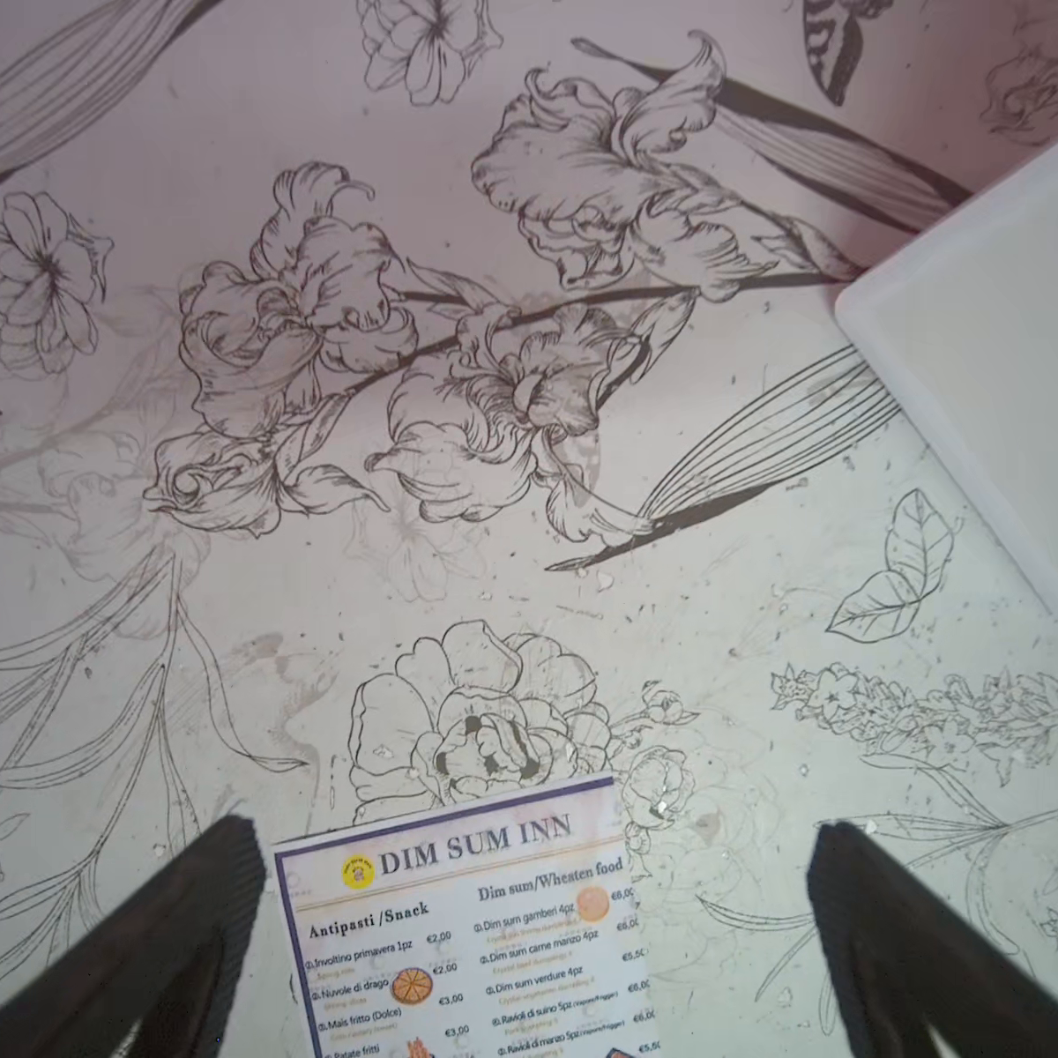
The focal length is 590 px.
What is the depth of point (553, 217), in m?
0.237
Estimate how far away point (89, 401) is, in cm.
22.9
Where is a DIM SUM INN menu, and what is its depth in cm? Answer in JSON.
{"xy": [471, 935], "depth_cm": 24.1}
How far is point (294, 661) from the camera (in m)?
0.235
